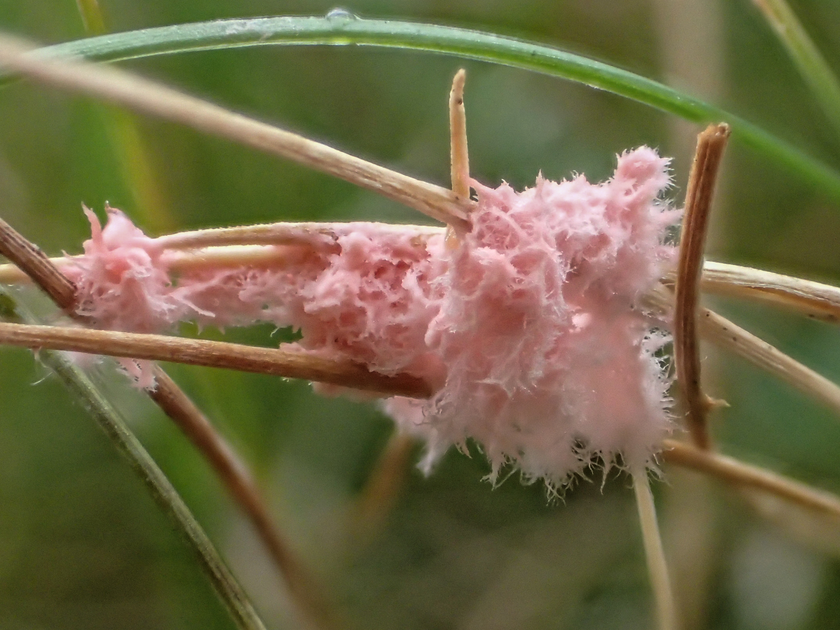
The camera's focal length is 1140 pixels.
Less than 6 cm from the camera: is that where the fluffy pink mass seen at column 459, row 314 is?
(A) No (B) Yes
(B)
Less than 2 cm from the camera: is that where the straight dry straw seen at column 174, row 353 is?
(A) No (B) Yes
(A)
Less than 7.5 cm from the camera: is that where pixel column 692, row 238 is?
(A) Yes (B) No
(A)
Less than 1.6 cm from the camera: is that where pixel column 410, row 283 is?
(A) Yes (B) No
(B)
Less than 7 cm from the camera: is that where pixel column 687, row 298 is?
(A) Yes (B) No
(A)
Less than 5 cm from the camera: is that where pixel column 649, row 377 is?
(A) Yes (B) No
(A)
